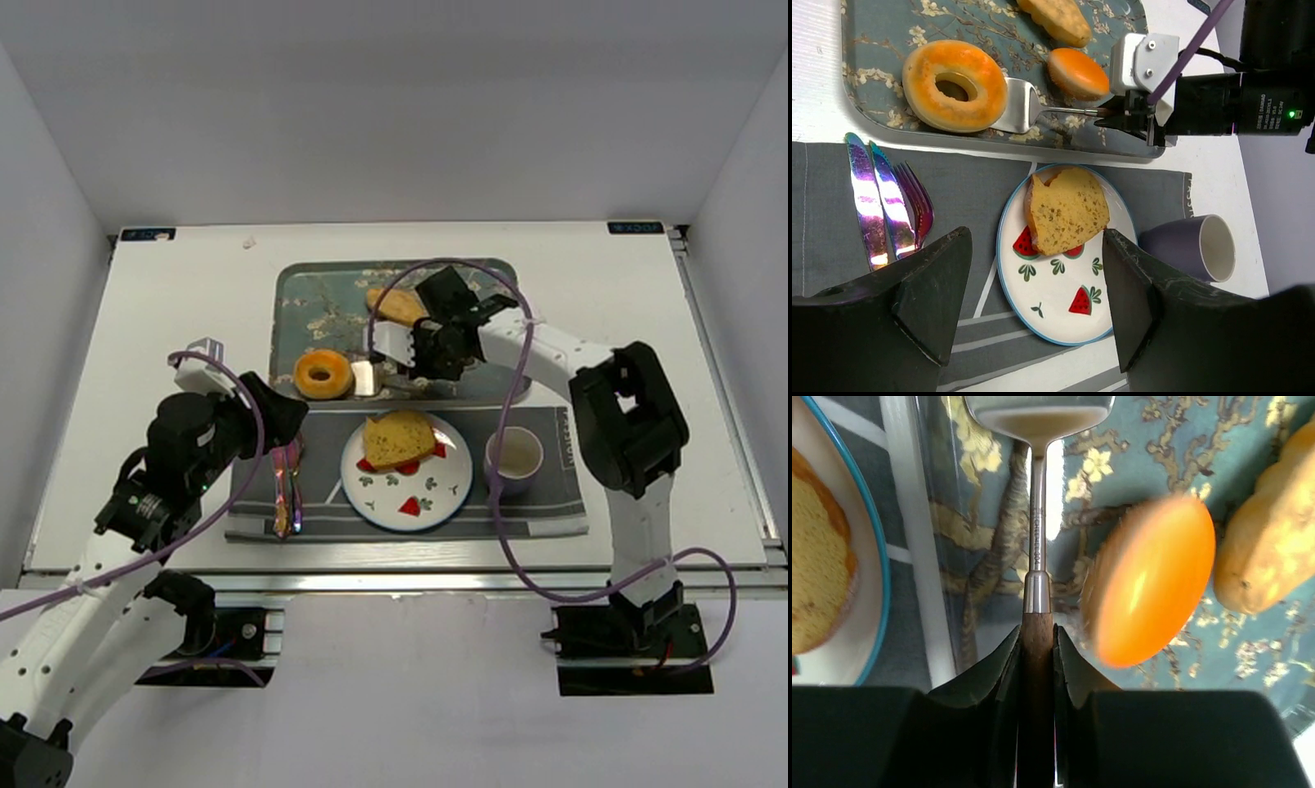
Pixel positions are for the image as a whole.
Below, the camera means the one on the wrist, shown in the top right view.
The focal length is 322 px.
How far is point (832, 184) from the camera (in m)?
0.257
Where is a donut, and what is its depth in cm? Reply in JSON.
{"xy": [954, 86], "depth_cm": 30.9}
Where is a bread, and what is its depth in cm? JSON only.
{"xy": [1066, 208], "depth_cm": 35.1}
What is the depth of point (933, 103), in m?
0.282
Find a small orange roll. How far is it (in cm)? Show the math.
Position in the image: (1078, 73)
Edges: (1061, 91), (1093, 60)
Size in pixels = √((1093 - 1061)² + (91 - 60)²) = 45 px
Actual size ≈ 5.5 cm
Depth = focal length × actual size / size in pixels = 322 × 5.5 / 45 = 39.4 cm
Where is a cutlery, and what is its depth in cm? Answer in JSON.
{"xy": [869, 200], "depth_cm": 26.8}
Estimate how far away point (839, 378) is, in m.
0.060
